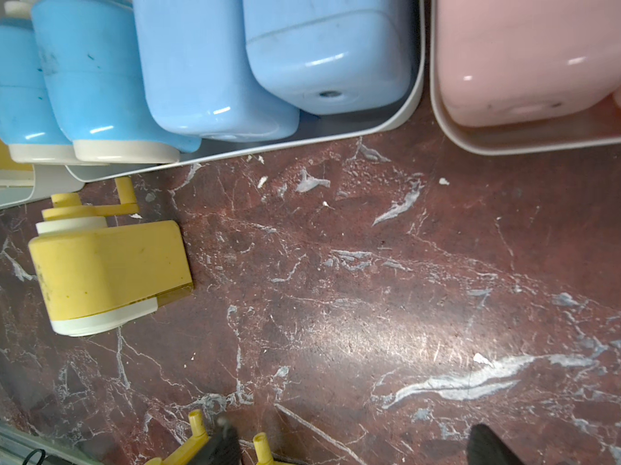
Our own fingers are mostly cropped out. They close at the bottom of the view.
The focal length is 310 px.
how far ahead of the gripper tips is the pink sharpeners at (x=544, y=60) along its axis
That'd be 3.1 cm.

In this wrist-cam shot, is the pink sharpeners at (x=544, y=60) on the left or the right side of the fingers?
Looks like right.

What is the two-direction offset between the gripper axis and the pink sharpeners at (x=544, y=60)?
The gripper should go 5.0 cm to the right and 9.7 cm up.

